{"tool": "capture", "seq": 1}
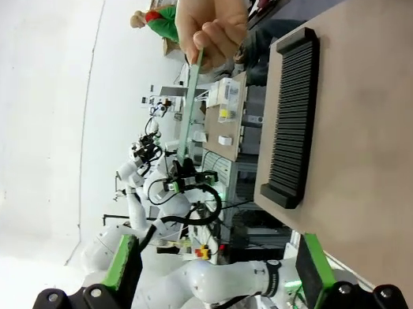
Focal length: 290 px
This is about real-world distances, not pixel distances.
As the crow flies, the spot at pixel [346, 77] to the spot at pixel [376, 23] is 0.5 ft.
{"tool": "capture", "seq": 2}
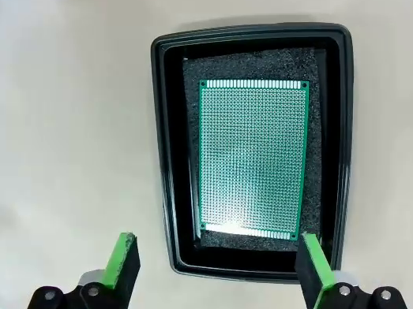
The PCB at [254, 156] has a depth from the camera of 0.7 ft.
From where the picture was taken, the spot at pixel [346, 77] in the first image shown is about 1.9 ft away.
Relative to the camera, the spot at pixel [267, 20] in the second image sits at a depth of 0.6 ft.
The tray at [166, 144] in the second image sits 0.7 ft from the camera.
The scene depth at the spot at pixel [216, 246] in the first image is 6.4 ft.
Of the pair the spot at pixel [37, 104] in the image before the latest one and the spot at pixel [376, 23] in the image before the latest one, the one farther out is the spot at pixel [37, 104] in the image before the latest one.
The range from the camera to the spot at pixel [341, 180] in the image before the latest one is 1.8 ft.
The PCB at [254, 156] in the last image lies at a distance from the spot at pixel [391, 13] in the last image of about 0.5 ft.
